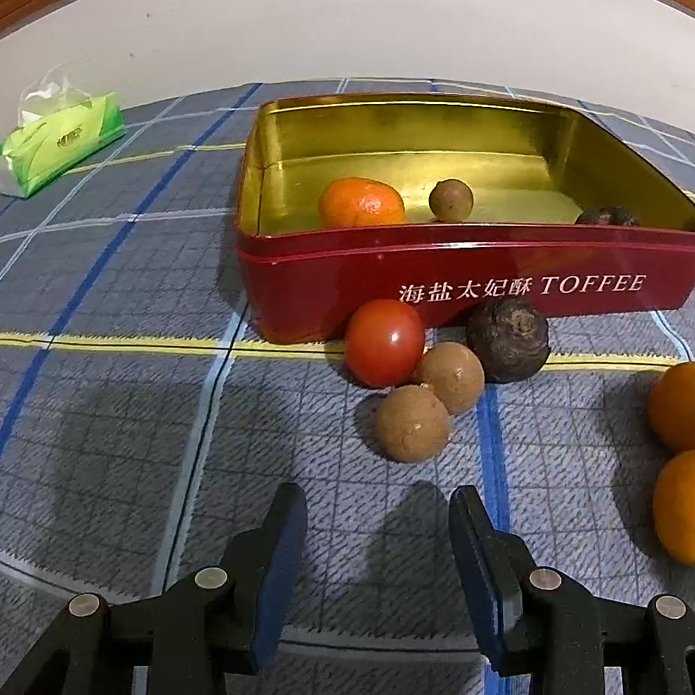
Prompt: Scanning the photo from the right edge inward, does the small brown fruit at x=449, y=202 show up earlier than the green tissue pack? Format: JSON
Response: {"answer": "yes"}

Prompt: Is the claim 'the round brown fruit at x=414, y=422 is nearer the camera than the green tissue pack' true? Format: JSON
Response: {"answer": "yes"}

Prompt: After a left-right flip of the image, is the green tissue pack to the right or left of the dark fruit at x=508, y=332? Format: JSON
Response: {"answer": "right"}

